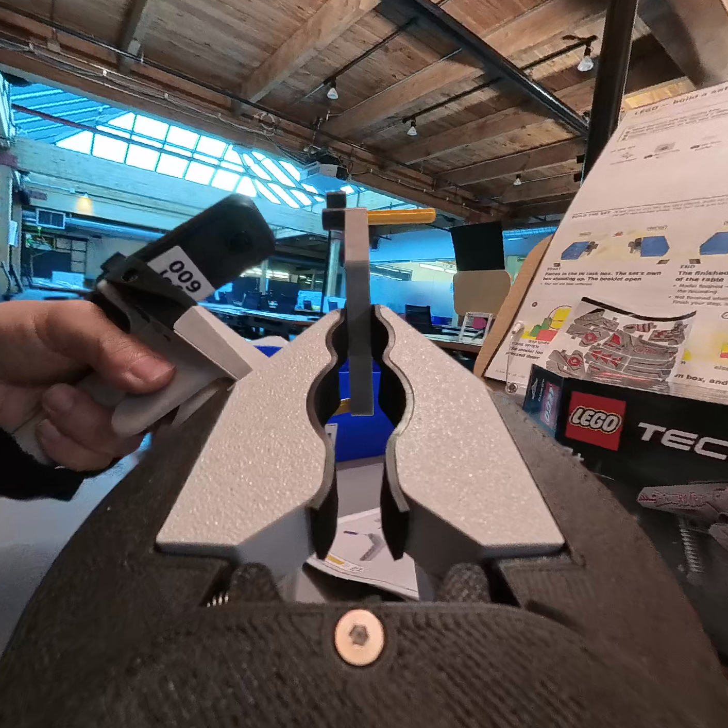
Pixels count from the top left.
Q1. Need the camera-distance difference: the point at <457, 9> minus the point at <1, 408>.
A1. The point at <457, 9> is farther by 10.3 ft.

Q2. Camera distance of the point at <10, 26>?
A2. The camera is 12.1 ft from the point at <10, 26>.

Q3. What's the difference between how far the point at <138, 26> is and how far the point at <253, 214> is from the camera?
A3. Looks like 10.6 ft.

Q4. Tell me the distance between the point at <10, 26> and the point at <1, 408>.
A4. I get 18.5 ft.

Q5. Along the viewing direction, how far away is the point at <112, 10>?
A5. Close to 12.0 ft.

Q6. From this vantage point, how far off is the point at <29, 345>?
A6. Around 0.6 ft.

